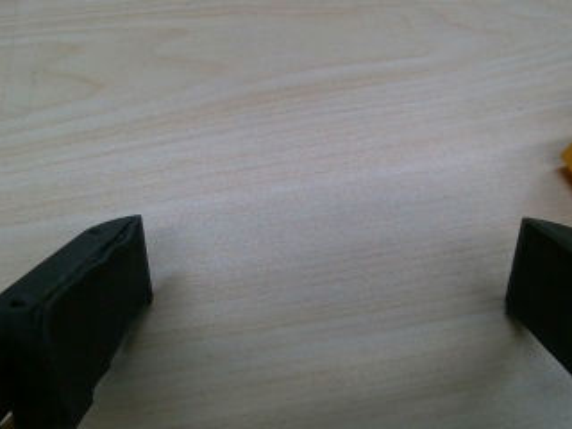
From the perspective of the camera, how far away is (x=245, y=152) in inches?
4.68

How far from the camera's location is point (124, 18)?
0.15 metres

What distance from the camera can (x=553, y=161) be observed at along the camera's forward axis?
114 millimetres

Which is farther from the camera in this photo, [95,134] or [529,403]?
[95,134]

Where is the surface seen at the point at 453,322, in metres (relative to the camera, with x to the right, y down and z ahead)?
(0.041, 0.027, 0.094)

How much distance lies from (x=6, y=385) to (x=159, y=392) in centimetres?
3.7

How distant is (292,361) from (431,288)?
4.0 centimetres

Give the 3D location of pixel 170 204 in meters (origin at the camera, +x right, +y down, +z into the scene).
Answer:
(-0.033, -0.003, 0.112)

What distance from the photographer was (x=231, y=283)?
0.10 m

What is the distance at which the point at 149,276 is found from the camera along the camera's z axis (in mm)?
95

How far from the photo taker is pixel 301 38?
141 mm

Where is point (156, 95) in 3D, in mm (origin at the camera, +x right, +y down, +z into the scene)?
(-43, -40, 131)

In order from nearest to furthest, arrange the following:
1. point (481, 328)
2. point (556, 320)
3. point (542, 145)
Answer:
point (556, 320), point (481, 328), point (542, 145)

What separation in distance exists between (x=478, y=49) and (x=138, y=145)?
0.12 meters

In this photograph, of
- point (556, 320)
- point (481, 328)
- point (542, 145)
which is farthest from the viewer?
point (542, 145)

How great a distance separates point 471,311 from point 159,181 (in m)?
0.09

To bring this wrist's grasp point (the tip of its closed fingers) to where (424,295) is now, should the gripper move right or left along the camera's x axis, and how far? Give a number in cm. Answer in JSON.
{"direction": "right", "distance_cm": 2.3}

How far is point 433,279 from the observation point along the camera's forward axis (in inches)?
3.90

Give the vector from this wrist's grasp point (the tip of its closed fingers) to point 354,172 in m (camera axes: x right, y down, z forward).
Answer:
(0.009, -0.020, 0.001)

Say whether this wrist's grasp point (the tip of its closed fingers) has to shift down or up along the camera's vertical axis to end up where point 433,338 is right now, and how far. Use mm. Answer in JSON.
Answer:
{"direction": "down", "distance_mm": 22}

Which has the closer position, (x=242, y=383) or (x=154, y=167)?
(x=242, y=383)

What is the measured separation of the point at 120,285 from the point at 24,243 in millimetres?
52

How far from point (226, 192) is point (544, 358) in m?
0.09

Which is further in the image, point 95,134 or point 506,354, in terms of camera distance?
point 95,134

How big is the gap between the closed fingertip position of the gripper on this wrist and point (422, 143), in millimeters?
43

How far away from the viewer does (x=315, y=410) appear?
0.09 metres

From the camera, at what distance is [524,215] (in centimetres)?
10.7
